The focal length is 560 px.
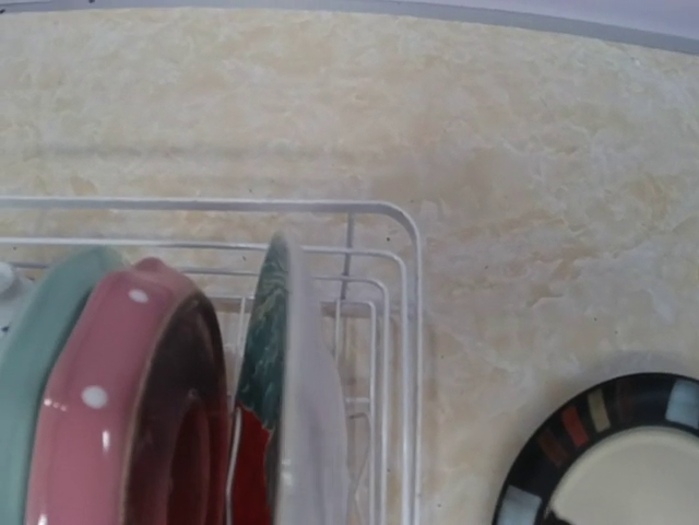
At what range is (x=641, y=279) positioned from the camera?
1.240 ft

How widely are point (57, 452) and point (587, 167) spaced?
40.7cm

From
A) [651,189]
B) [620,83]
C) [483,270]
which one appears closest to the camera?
[483,270]

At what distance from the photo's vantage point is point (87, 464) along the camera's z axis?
0.14 metres

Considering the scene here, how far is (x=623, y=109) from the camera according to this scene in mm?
441

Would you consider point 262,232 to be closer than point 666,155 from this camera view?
Yes

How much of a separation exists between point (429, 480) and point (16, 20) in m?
0.55

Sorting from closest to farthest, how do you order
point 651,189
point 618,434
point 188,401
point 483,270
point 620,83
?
point 188,401 → point 618,434 → point 483,270 → point 651,189 → point 620,83

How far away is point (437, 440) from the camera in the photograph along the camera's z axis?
0.33 metres

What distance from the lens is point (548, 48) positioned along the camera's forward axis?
1.532ft

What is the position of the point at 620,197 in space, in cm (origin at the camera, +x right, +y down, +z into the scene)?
(21.5, -5.1, 40.5)

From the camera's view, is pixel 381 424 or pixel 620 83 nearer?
pixel 381 424

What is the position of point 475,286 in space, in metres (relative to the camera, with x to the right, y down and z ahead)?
(0.090, 0.016, 0.374)

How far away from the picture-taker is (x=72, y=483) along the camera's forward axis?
0.14m

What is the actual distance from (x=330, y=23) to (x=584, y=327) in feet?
1.08

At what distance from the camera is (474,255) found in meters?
0.38

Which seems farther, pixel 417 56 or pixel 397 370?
pixel 417 56

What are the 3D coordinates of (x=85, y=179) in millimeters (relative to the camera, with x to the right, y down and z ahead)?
(-199, -64, 404)

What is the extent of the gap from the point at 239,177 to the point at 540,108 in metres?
0.25

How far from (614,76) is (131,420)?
0.48 metres

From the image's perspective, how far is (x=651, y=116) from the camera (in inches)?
17.31

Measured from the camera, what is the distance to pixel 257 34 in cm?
46.6

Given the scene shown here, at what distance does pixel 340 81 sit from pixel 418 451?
0.957 feet
